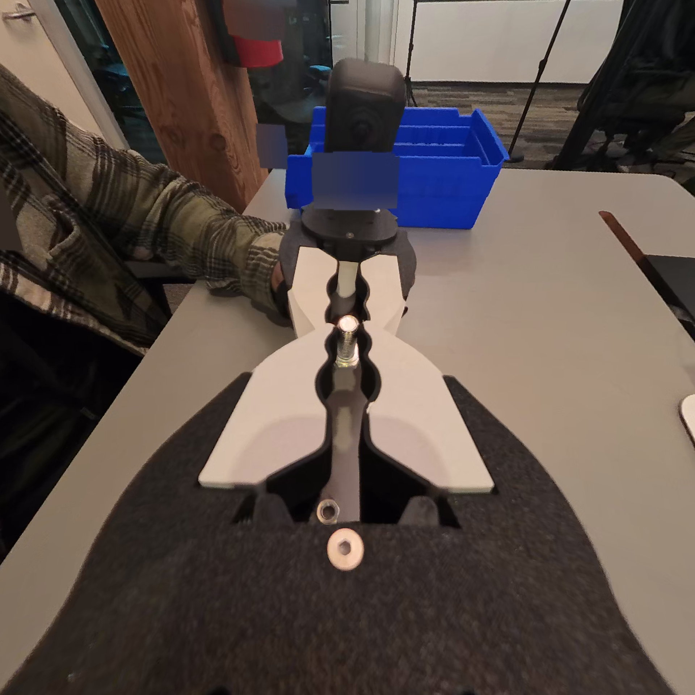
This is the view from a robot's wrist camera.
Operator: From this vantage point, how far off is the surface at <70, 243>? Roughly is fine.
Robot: ~29 cm
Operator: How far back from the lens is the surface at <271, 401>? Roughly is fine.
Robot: ~8 cm
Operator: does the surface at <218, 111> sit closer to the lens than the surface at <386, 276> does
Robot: No
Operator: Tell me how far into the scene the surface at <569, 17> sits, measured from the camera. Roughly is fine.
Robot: ~330 cm
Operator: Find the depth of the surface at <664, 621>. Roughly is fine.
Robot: ~18 cm
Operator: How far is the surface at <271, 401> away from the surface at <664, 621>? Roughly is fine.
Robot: ~28 cm
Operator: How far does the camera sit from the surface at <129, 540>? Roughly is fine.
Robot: ~5 cm
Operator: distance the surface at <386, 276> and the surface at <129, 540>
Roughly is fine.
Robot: ~17 cm
